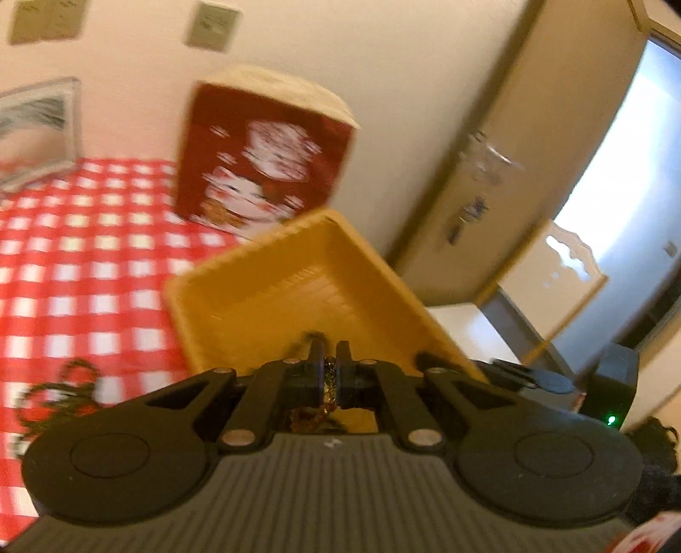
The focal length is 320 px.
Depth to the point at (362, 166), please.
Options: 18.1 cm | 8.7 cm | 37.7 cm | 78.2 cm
78.2 cm
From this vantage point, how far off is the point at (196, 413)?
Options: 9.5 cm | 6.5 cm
6.5 cm
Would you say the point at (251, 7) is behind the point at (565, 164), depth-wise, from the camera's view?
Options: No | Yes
No
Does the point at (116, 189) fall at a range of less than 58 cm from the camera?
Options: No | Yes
Yes
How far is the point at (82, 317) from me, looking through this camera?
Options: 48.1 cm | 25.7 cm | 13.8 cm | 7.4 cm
25.7 cm
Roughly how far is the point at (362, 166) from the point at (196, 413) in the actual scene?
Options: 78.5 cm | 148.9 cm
78.5 cm
